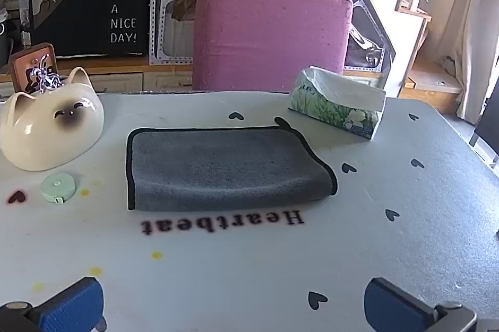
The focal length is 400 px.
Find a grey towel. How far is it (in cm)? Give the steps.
Location: (227, 168)
Opposite edges: (126, 175), (320, 159)
Size in the image = sqrt((320 - 126)^2 + (175 - 159)^2) = 195 px
True size: about 29.8 cm
Distance from the camera = focal length * true size / size in the image = 400 * 29.8 / 195 = 61.1 cm
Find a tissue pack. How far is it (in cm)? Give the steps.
Location: (338, 102)
Opposite edges: (294, 83), (381, 116)
Size in the image = sqrt((381 - 294)^2 + (116 - 83)^2) = 93 px
True size: about 17.4 cm
Distance from the camera = focal length * true size / size in the image = 400 * 17.4 / 93 = 74.8 cm
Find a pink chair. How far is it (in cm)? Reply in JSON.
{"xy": [269, 36], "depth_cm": 169.1}
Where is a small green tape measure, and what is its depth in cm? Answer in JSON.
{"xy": [58, 187], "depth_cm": 51.2}
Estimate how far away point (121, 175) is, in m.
0.564
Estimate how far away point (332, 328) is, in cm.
41.9
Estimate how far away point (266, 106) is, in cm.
76.2
